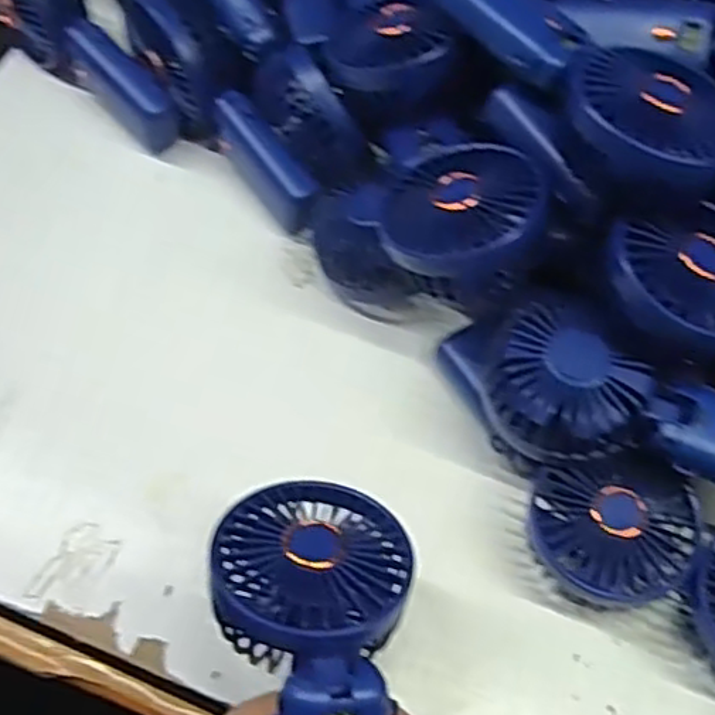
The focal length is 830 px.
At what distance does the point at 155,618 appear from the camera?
431 millimetres

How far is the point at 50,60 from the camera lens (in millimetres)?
604

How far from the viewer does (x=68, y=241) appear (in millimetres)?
565

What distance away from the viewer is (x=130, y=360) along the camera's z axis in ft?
1.66

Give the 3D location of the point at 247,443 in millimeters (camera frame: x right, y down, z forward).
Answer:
(-63, 50, 479)

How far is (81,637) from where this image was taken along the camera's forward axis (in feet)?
1.41

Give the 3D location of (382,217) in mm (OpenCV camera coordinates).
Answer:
(14, -76, 453)

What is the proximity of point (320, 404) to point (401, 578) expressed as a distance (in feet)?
0.54

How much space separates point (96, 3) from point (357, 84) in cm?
28.1

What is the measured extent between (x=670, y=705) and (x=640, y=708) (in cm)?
1.6

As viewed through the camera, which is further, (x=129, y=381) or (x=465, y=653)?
(x=129, y=381)

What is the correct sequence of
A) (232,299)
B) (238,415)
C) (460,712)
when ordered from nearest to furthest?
(460,712) < (238,415) < (232,299)

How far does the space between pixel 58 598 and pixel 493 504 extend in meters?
0.24

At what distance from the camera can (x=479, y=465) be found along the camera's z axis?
471 millimetres

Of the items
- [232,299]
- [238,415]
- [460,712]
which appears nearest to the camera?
[460,712]

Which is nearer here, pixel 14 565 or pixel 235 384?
pixel 14 565

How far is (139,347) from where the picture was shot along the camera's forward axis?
514 mm

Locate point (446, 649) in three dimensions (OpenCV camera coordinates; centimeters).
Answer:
(4.6, 15.2, 42.7)

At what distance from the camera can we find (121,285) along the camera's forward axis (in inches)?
21.57

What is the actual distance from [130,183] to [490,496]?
335 millimetres

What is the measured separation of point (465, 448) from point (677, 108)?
0.21 m

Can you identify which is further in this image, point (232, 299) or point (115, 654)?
point (232, 299)

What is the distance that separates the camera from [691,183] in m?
0.39
